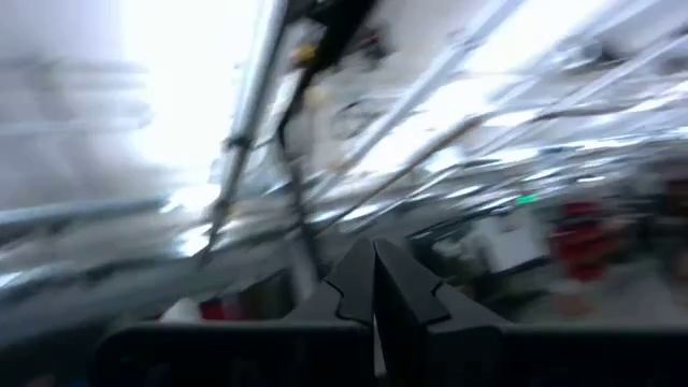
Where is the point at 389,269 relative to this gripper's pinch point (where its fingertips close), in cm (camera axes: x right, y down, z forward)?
(0.0, -0.2, -2.8)

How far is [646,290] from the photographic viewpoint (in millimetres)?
3834

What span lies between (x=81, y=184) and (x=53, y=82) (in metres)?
1.08

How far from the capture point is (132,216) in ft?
10.71

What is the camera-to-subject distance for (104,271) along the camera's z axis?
4.09m

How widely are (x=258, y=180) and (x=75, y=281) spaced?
8.530 feet

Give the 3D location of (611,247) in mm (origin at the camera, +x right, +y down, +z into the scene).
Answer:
(3354, 648, 4359)

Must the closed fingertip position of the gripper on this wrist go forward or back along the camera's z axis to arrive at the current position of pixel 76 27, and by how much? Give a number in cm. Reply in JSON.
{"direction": "forward", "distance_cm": 148.3}

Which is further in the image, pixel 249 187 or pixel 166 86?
pixel 249 187

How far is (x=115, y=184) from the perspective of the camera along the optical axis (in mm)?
2773

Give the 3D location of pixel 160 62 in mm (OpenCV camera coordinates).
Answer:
(-1017, -733, 1891)

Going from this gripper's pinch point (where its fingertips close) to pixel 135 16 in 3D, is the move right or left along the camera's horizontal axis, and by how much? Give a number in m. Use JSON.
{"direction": "left", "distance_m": 1.001}

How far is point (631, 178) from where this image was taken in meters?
4.49

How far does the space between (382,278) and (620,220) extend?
18.459 ft

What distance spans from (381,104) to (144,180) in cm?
202.2

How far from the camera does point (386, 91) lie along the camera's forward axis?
2655 mm

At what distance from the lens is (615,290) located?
4077 mm

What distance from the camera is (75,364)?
12.063 ft

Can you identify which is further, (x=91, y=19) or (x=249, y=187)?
(x=249, y=187)

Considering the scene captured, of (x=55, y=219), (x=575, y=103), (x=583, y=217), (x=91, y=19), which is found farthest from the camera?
(x=583, y=217)

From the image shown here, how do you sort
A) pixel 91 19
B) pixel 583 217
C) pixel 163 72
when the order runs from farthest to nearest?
1. pixel 583 217
2. pixel 163 72
3. pixel 91 19

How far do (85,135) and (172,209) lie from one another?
1252 millimetres

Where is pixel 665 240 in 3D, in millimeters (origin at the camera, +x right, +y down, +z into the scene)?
(3649, 498, 3929)

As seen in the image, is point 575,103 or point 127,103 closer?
point 127,103

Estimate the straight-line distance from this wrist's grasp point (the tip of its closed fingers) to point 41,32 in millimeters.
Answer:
2166

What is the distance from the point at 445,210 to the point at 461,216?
266 millimetres

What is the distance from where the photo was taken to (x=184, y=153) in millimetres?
2694
